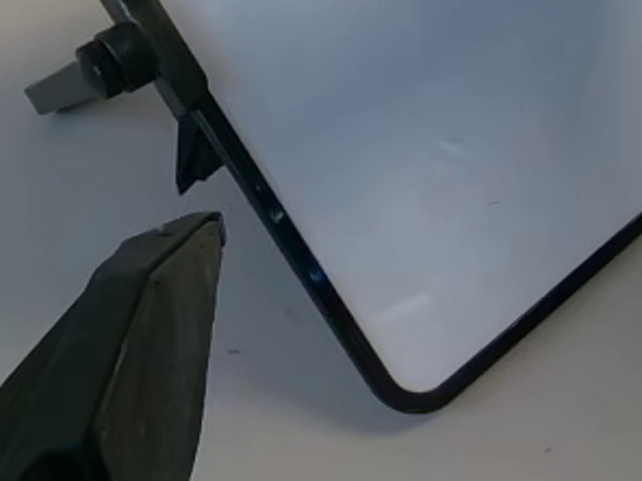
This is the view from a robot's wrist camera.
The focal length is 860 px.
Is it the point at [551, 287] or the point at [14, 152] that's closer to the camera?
the point at [551, 287]
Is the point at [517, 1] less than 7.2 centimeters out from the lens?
nope
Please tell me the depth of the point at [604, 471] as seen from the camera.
~12 centimeters
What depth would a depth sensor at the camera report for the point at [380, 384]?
~11 centimeters
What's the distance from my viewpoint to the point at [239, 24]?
~10 centimeters
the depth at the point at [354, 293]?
~11 centimeters
